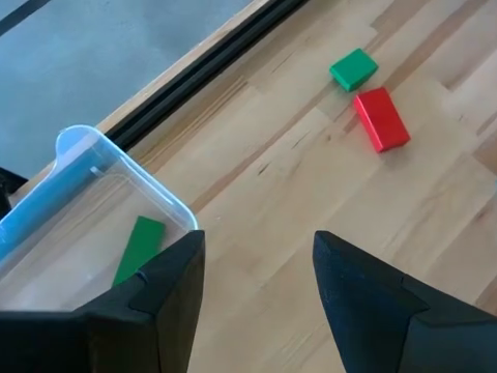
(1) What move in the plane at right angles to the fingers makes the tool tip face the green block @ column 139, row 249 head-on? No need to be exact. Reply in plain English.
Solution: Move 4 inches left and 4 inches down.
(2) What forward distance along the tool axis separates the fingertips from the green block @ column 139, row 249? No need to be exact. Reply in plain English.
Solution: 6 inches or so.
